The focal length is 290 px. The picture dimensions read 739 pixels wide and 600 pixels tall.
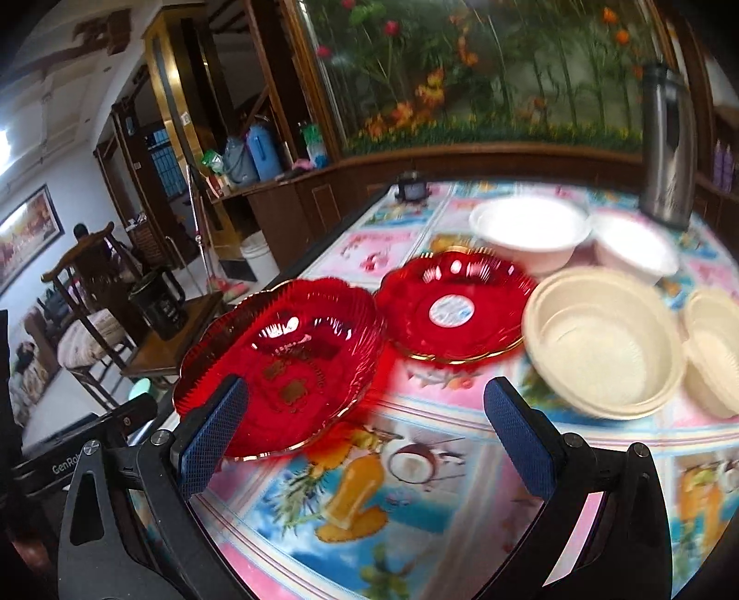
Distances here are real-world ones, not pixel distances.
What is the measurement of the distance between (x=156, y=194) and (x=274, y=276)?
2392mm

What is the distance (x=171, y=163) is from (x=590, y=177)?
16.573 feet

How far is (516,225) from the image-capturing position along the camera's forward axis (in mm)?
332

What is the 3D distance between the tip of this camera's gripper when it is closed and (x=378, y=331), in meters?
0.098

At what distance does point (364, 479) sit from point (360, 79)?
58.97 inches

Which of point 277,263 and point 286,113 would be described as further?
point 277,263

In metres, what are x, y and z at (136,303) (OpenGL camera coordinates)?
(-0.825, -0.004, -0.779)

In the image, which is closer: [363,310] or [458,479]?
[458,479]

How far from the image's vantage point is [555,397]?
171mm

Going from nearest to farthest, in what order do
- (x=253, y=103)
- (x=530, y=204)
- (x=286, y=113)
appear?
(x=530, y=204), (x=286, y=113), (x=253, y=103)

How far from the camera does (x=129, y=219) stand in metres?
3.080

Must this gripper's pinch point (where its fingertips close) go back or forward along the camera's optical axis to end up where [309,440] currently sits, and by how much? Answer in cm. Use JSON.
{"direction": "forward", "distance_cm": 2.7}

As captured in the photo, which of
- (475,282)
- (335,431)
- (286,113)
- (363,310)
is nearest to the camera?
(335,431)

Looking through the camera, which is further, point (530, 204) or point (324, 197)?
point (324, 197)

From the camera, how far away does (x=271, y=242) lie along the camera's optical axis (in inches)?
67.20

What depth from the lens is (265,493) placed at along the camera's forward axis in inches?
6.39

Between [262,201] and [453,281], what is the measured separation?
4.973ft

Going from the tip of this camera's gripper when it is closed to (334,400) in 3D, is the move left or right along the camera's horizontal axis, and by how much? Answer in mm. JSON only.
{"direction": "left", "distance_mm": 27}

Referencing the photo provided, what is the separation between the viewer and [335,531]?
0.444 ft

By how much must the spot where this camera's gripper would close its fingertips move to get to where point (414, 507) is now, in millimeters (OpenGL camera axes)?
(29, -91, -12)

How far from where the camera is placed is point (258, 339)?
28.6 centimetres

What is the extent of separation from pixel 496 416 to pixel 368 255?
0.339m

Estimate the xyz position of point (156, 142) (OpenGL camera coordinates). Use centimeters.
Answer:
(-314.4, 239.6, -289.6)

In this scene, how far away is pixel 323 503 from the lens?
0.154 metres

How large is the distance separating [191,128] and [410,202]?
6.179 feet

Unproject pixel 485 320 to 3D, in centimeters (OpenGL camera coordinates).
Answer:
(11.1, -1.7, -25.0)

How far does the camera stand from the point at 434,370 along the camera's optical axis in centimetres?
22.6
